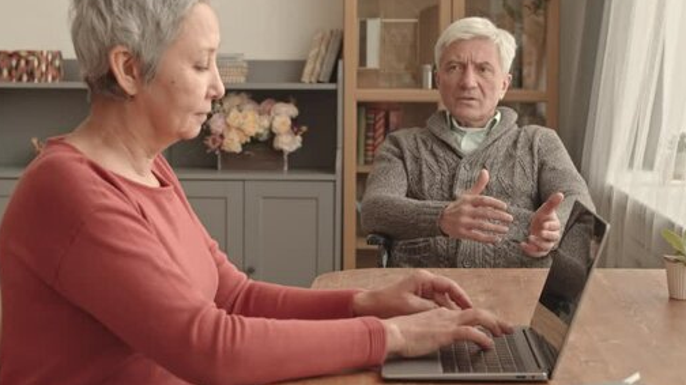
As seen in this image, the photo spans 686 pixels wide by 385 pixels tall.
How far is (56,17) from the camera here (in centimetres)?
519

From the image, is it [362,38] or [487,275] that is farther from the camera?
[362,38]

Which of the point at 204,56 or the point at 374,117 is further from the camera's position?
the point at 374,117

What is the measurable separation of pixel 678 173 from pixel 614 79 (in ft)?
2.33

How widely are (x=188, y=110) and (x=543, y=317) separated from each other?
656 mm

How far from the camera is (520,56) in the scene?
15.6ft

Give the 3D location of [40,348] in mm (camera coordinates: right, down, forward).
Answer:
(-433, 224, 1755)

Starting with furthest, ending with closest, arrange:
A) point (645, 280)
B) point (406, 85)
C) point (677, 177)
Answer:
point (406, 85) → point (677, 177) → point (645, 280)

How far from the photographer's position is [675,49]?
139 inches

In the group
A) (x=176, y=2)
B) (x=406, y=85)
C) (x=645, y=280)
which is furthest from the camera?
(x=406, y=85)

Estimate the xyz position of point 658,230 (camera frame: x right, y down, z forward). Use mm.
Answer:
(886, 107, 3416)

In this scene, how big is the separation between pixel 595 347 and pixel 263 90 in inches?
127

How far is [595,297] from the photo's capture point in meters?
2.42

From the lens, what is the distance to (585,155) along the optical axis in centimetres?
439

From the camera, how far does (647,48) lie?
3731mm

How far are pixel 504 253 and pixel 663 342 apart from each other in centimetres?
121

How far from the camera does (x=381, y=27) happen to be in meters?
4.78

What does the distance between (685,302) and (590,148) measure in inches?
79.2

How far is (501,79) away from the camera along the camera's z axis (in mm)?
3437

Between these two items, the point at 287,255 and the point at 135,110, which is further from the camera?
the point at 287,255

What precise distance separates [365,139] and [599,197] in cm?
108

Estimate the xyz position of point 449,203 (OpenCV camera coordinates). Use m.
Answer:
(0.28, 0.03, 3.18)

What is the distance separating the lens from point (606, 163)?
4118 millimetres
